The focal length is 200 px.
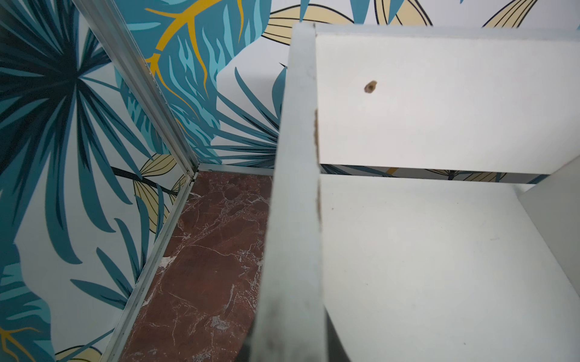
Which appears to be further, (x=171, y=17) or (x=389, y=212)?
(x=171, y=17)

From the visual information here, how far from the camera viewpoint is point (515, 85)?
4.27 inches

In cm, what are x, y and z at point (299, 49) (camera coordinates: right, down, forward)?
(0.4, -5.4, 9.0)

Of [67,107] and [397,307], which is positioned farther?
[67,107]

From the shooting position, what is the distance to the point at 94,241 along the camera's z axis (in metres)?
0.32

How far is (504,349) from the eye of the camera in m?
0.12

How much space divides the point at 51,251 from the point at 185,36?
1.109ft

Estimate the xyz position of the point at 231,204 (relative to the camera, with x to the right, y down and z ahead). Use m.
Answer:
(-0.130, 0.052, 0.459)

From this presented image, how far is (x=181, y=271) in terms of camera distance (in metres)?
0.38

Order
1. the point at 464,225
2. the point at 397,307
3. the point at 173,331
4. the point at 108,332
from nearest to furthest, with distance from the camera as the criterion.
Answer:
the point at 397,307 → the point at 464,225 → the point at 173,331 → the point at 108,332

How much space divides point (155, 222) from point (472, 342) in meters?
0.53

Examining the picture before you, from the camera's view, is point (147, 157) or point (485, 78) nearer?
point (485, 78)

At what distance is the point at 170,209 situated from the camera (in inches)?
19.77

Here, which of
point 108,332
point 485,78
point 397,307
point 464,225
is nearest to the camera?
point 485,78

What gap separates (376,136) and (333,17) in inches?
9.33

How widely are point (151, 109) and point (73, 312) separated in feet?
1.08

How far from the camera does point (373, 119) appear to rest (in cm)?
12.6

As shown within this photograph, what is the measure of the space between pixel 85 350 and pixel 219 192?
1.043ft

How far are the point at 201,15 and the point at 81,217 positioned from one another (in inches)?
13.02

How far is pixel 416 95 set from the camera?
0.11 m

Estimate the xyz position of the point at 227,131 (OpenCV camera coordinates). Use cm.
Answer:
(-13.9, -10.4, 45.8)

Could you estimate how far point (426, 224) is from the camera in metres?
0.16

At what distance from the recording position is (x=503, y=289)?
136 millimetres
